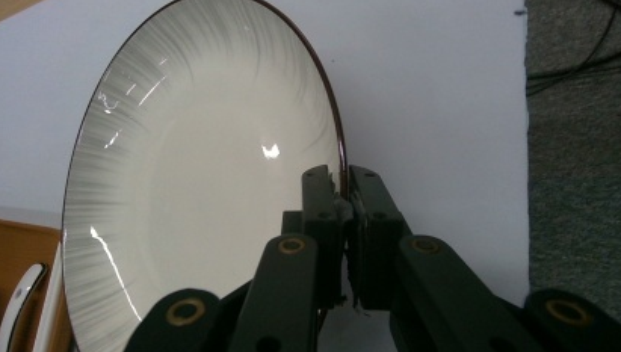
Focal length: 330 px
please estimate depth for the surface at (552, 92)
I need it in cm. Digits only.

68.0

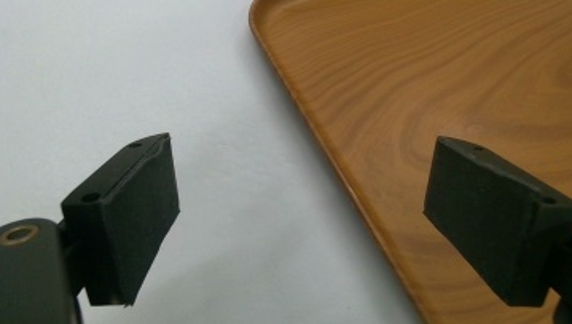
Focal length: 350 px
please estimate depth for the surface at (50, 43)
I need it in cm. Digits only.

20.4

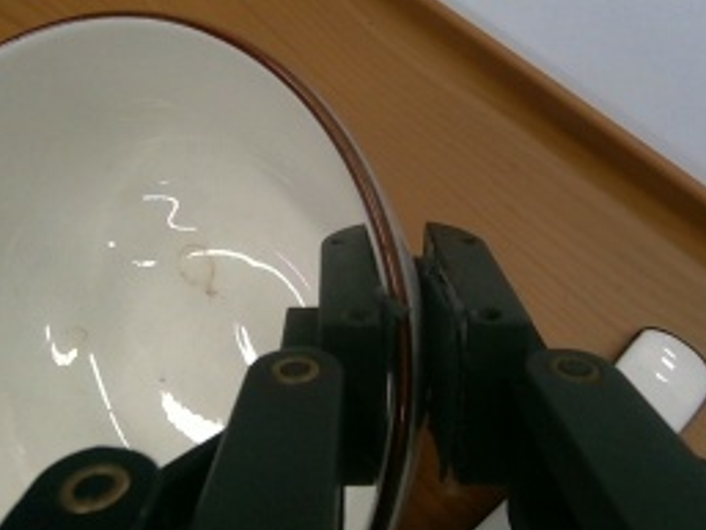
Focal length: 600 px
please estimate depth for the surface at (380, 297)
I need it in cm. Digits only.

8.3

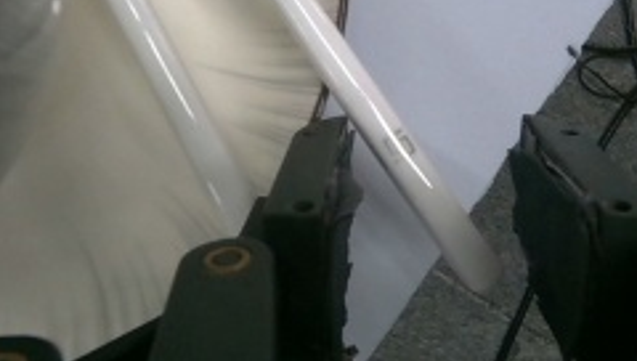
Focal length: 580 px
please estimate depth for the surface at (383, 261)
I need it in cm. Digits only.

14.3

